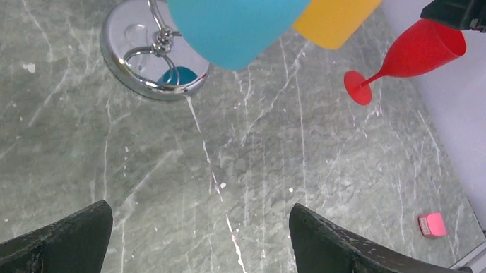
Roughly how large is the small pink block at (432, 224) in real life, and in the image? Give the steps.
Real size: about 4.1 cm
Edge pixels: (430, 214), (435, 237)
Size in pixels = sqrt((435 - 430)^2 + (237 - 214)^2) = 24 px
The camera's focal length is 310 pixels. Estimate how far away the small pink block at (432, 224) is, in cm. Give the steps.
Depth = focal length * real size / size in pixels = 310 * 4.1 / 24 = 53.0 cm
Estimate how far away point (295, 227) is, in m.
0.14
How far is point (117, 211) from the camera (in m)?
0.33
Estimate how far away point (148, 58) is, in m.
0.38
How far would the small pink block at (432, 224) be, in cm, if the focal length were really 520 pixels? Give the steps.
Depth = focal length * real size / size in pixels = 520 * 4.1 / 24 = 88.8 cm
